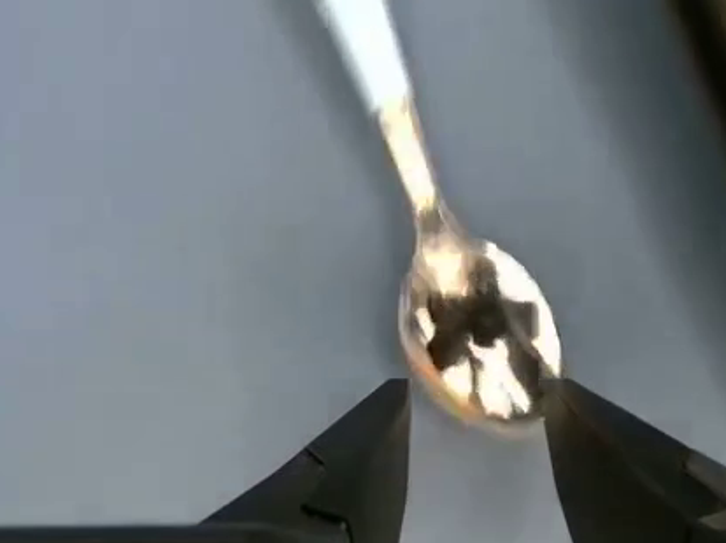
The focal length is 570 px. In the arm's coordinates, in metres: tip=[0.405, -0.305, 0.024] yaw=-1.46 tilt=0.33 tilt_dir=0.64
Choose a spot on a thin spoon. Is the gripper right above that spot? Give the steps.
Thin spoon: pixel (481, 342)
Spot straight below the gripper: (498, 401)
Offset right in the picture ≈ -0.004 m
Offset up in the picture ≈ 0.012 m
Picture right, in the arm's axes = (cos(yaw), sin(yaw)) = (cos(-1.46), sin(-1.46)) = (0.111, -0.994)
Picture up, in the arm's axes = (-sin(yaw), cos(yaw)) = (0.994, 0.111)
Move = offset right × picture right + offset up × picture up = -0.004 × (0.111, -0.994) + 0.012 × (0.994, 0.111) = (0.011, 0.005) m
New position = tip + move = (0.405, -0.305) + (0.011, 0.005) = (0.416, -0.300) m
Length of the move = √(0.011² + 0.005²) = 0.012 m
Lined up (within 0.02 m)? 0.012 < 0.02, so yes
